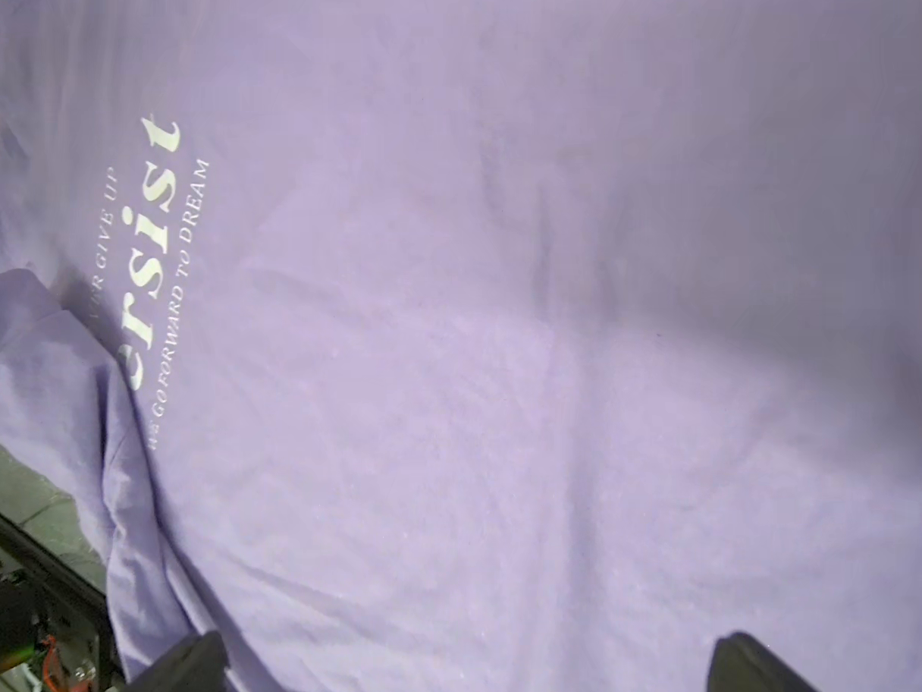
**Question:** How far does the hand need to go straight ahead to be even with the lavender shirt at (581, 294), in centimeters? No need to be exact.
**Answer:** 11 cm

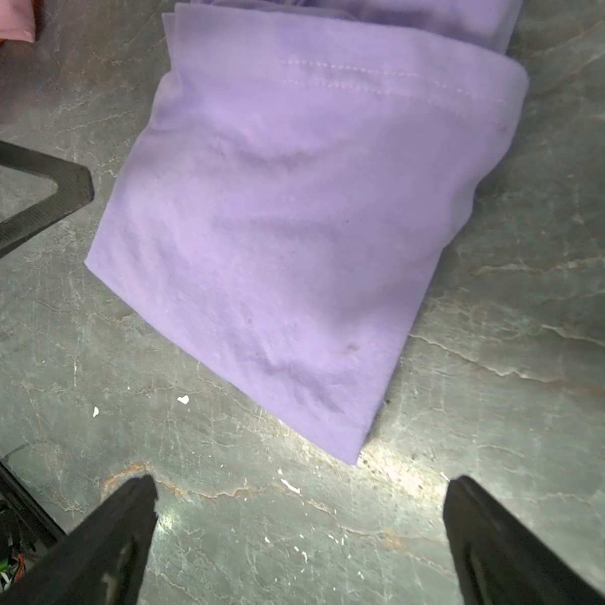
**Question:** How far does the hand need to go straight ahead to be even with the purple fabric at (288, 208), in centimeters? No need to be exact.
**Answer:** 10 cm

